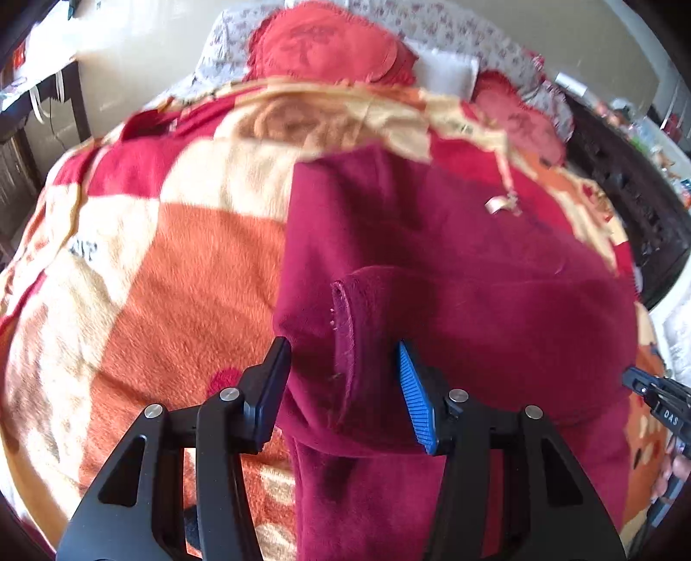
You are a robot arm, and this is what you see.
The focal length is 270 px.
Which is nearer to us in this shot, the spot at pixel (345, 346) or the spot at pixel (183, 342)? spot at pixel (345, 346)
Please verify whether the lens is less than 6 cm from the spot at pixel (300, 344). nope
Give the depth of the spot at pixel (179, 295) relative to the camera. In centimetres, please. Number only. 14.8
